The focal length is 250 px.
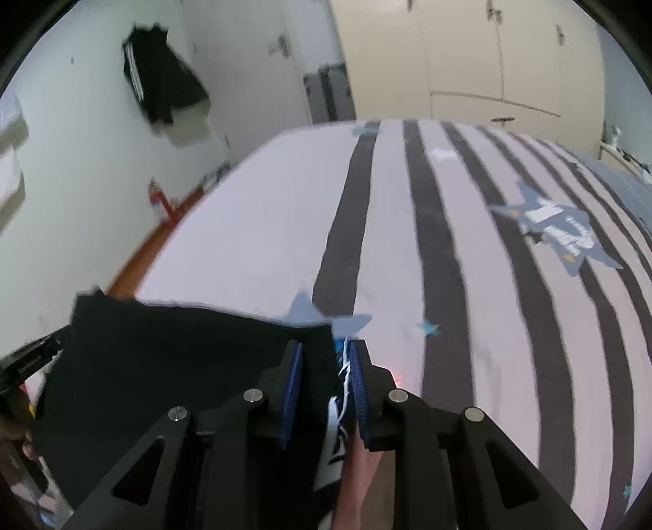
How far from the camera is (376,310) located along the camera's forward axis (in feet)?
0.637

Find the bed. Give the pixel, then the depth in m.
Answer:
(448, 253), 0.218 m

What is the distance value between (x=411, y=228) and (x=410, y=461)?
23.6cm

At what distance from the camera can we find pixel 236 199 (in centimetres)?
38.7

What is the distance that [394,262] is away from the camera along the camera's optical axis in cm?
22.4

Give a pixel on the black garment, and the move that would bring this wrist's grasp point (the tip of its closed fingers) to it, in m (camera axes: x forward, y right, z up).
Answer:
(171,367), offset (0.004, -0.099, -0.016)

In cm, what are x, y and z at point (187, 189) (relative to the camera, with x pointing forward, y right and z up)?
(162.7, -105.8, 71.9)

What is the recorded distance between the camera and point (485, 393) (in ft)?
0.428

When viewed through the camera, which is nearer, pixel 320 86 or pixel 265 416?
pixel 265 416

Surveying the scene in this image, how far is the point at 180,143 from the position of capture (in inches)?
57.12

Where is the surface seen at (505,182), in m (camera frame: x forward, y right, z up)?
(0.287, 0.267, 0.152)

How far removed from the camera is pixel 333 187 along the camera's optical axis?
344 millimetres

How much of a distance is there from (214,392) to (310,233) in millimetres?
198

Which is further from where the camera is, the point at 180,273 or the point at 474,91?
the point at 474,91

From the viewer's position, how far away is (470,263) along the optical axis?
0.204 meters

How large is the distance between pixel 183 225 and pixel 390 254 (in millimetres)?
352

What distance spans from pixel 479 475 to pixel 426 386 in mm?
108

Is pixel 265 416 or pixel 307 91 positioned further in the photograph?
pixel 307 91

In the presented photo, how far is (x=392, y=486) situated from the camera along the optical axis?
106mm
